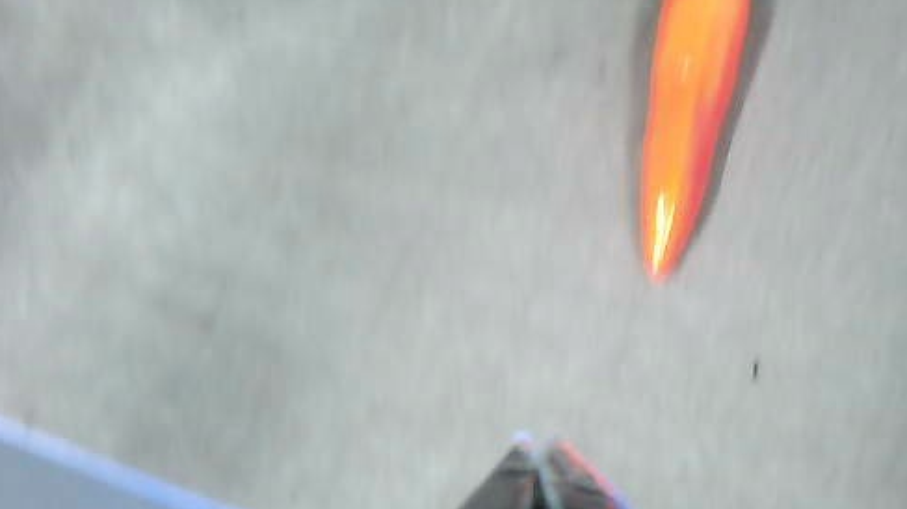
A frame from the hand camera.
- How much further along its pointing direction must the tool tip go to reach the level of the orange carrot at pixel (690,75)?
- Around 25cm forward.
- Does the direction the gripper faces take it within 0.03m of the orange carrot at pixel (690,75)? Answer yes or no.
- No.
